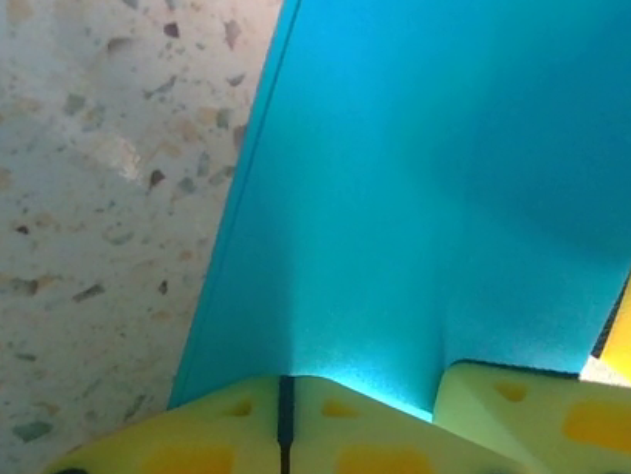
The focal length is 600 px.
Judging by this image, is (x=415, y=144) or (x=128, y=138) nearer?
(x=128, y=138)

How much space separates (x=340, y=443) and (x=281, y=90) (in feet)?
0.135

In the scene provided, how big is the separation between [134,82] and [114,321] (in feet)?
0.091

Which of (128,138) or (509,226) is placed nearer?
(128,138)

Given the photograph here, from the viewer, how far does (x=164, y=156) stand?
0.062 m

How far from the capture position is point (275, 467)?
66 mm

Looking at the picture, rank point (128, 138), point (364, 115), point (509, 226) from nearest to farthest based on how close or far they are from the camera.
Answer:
point (128, 138)
point (364, 115)
point (509, 226)

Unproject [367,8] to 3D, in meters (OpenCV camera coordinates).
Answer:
(0.006, -0.028, 0.072)

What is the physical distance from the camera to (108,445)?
2.71 inches

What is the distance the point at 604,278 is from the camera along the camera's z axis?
0.114m

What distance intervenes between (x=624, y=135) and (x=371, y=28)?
0.053 meters

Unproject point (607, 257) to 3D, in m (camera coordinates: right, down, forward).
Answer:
(0.052, 0.003, 0.112)

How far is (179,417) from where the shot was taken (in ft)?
0.249

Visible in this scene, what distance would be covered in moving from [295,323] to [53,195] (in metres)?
0.044

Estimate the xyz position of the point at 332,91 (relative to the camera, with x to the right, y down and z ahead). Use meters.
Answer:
(0.002, -0.018, 0.074)

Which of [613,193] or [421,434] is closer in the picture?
[421,434]

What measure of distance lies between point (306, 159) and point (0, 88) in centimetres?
3.8

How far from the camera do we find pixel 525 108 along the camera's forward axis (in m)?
0.092

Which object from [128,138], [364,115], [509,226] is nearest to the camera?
[128,138]

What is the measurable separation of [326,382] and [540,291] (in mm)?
45

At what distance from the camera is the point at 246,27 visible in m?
0.062

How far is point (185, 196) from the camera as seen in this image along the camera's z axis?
67 mm

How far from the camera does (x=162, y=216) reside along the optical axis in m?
0.066
